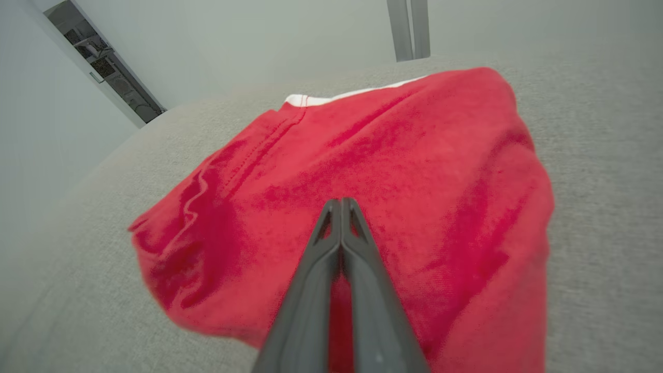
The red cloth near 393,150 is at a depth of 11.9 centimetres.
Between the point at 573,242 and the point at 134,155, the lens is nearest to the point at 573,242.
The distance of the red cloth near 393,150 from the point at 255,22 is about 70.3 centimetres.
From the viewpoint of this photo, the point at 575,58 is 20.3 centimetres away.
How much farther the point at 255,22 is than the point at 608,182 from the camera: 52.8 centimetres.
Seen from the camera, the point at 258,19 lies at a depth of 64.3 centimetres.
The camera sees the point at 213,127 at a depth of 34.1 centimetres.
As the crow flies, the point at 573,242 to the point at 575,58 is 18.8 centimetres.
